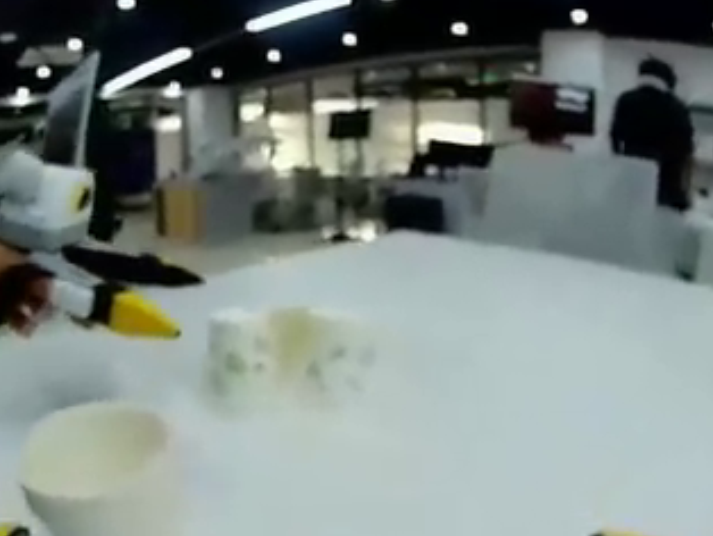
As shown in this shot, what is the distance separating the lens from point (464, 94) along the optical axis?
5.60 metres

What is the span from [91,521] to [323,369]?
0.825 feet

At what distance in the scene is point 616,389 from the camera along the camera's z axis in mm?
432

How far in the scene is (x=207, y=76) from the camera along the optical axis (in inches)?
228.99

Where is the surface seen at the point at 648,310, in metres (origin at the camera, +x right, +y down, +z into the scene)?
(0.494, 0.055, 0.703)

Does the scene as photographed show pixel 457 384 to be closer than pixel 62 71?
Yes

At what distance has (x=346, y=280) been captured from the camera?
82.2 cm

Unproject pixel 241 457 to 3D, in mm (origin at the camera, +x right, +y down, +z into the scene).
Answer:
(-83, 138, 325)

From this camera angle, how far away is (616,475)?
0.30 metres

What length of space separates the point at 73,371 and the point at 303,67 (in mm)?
6212

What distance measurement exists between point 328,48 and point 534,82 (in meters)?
3.72

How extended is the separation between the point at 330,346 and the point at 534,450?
18.4 centimetres

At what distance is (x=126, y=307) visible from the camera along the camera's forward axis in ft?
0.96

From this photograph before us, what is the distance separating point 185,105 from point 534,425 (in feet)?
20.15

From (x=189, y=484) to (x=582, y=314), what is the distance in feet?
1.95

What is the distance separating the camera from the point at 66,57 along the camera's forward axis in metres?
4.71

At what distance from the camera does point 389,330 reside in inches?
23.36

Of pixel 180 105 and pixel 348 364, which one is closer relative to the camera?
pixel 348 364

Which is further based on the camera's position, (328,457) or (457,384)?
(457,384)

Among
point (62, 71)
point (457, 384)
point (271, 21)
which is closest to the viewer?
point (457, 384)

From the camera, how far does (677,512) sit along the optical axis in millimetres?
248

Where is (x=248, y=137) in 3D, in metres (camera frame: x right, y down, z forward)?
(-1.310, -1.659, 5.785)

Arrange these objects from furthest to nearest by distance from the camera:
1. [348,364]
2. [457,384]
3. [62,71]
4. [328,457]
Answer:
1. [62,71]
2. [457,384]
3. [348,364]
4. [328,457]
